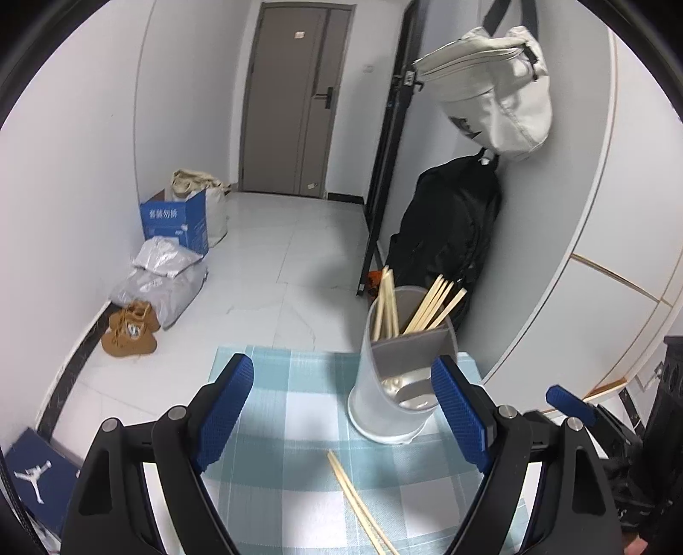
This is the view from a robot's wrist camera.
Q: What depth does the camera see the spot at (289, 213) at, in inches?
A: approx. 77.5 inches
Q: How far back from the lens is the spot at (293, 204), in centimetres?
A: approx. 217.5 centimetres
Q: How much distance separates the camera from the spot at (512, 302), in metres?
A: approx. 0.406 metres
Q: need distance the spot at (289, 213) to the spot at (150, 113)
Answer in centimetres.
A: approx. 131.4 centimetres
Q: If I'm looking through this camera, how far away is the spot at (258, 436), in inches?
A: approx. 11.1 inches
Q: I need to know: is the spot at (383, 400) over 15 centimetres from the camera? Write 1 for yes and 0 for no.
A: 1
